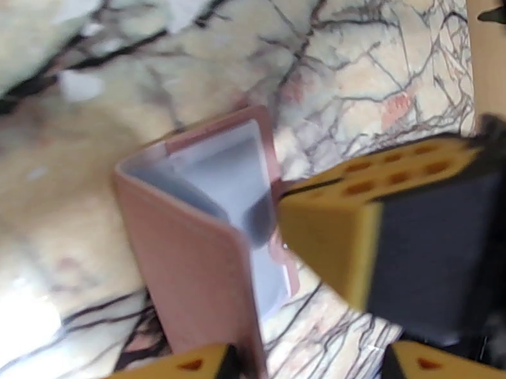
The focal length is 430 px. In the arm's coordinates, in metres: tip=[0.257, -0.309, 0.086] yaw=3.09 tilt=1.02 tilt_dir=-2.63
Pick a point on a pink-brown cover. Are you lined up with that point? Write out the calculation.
Pink-brown cover: pixel (193, 258)
Where the gripper would land if it went straight down: (205, 316)
Offset right in the image ≈ -0.006 m
Offset up in the image ≈ 0.018 m
Image right, in the arm's axes = (cos(yaw), sin(yaw)) = (cos(3.09), sin(3.09)) = (-0.999, 0.052)
Image up, in the arm's axes = (-sin(yaw), cos(yaw)) = (-0.052, -0.999)
Move = offset right × image right + offset up × image up = -0.006 × (-0.999, 0.052) + 0.018 × (-0.052, -0.999) = (0.005, -0.018) m
Target = tip + move = (0.257, -0.309) + (0.005, -0.018) = (0.262, -0.327) m
Length of the move = √(0.005² + (-0.018)²) = 0.019 m
Lined up (within 0.02 m)? 0.019 < 0.02, so yes
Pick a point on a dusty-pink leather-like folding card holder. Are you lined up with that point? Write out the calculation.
Dusty-pink leather-like folding card holder: pixel (202, 288)
Where the gripper would land if it went straight down: (205, 316)
Offset right in the image ≈ -0.004 m
Offset up in the image ≈ 0.010 m
Image right, in the arm's axes = (cos(yaw), sin(yaw)) = (cos(3.09), sin(3.09)) = (-0.999, 0.052)
Image up, in the arm's axes = (-sin(yaw), cos(yaw)) = (-0.052, -0.999)
Move = offset right × image right + offset up × image up = -0.004 × (-0.999, 0.052) + 0.010 × (-0.052, -0.999) = (0.003, -0.010) m
Target = tip + move = (0.257, -0.309) + (0.003, -0.010) = (0.260, -0.319) m
Length of the move = √(0.003² + (-0.010)²) = 0.010 m
Lined up (within 0.02 m)? 0.010 < 0.02, so yes
